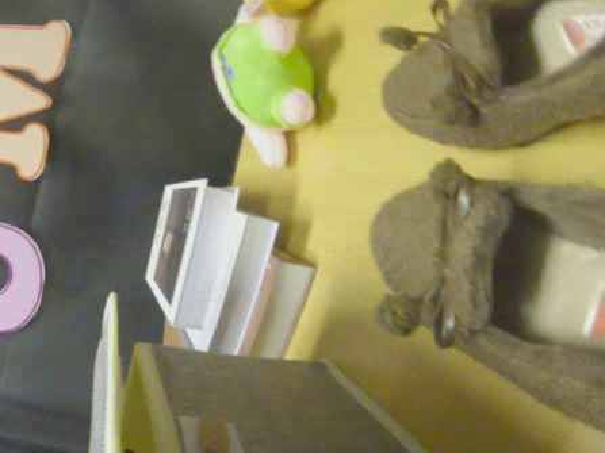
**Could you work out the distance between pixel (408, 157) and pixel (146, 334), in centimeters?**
approximately 70.0 cm

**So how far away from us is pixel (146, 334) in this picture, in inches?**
approximately 32.8 in

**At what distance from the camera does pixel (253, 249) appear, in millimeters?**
approximately 396 mm

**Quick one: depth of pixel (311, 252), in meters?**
approximately 0.444 m

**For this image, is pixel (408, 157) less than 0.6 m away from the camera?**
yes

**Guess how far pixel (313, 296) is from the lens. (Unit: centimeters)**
approximately 41.3 cm

